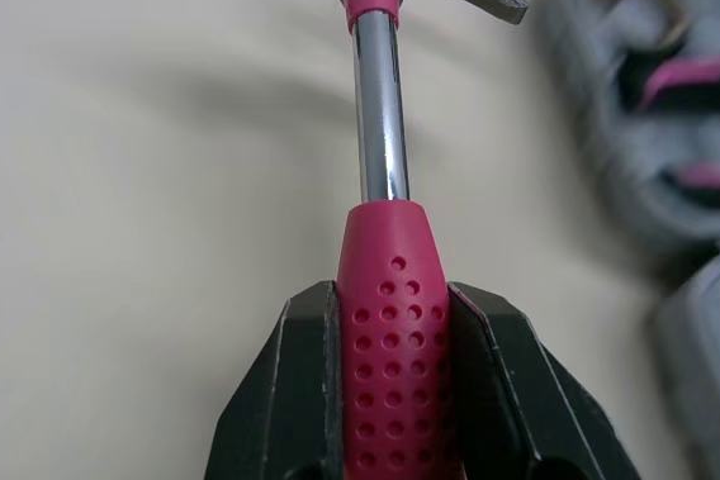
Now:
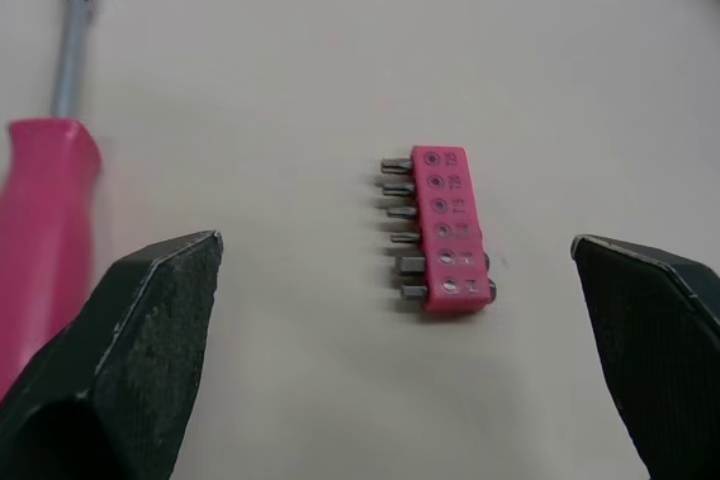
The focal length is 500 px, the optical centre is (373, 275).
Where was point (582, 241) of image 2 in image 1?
on the gripper
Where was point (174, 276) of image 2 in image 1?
on the gripper
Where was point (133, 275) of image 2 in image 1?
on the gripper
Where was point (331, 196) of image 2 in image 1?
out of view
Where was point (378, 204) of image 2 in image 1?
out of view
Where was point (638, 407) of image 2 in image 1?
on the gripper
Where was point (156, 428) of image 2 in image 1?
on the gripper
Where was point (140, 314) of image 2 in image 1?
on the gripper
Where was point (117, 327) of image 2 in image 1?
on the gripper
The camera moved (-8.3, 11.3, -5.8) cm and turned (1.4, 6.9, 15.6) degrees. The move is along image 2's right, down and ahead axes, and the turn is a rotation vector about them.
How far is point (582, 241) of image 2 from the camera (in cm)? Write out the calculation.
In image 1: it moves with the camera, so can't triangulate
Estimated depth ≈ 9.7 cm
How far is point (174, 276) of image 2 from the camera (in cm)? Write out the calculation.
In image 1: it moves with the camera, so can't triangulate
Estimated depth ≈ 7.5 cm
